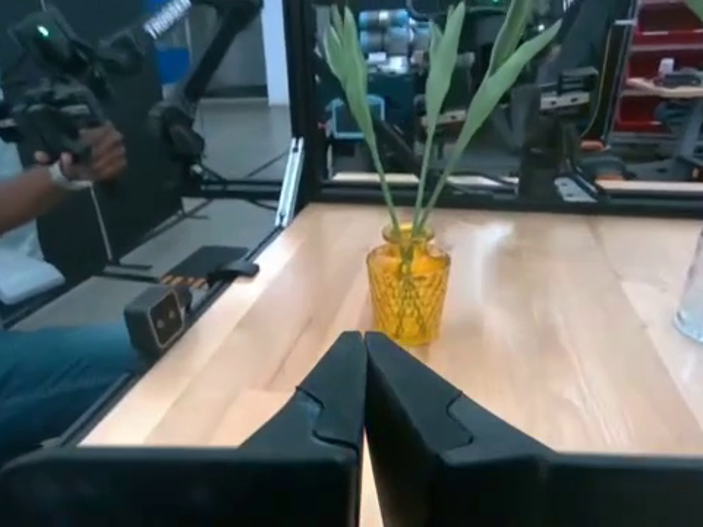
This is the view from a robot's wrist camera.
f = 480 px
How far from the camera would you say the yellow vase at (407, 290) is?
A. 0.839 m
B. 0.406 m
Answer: B
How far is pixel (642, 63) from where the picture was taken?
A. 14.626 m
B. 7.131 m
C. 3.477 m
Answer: C
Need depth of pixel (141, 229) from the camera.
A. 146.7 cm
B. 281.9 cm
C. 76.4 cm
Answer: B
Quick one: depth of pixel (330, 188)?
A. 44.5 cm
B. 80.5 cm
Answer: B
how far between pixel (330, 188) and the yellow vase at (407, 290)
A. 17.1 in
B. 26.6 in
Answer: A
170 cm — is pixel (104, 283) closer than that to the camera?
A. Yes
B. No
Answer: B
